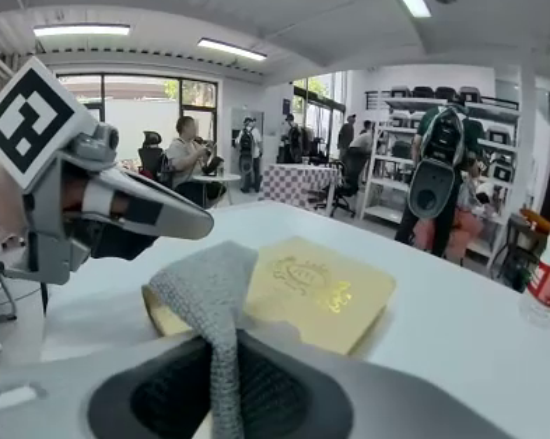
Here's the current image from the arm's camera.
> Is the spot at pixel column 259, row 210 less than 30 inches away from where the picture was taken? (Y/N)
Y
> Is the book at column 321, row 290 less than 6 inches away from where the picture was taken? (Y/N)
N
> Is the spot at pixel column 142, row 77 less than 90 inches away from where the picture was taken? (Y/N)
N
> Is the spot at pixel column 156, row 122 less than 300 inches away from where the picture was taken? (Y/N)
Y
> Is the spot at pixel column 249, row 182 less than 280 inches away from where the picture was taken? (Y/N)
Y
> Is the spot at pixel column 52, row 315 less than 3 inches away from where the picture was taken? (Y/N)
N
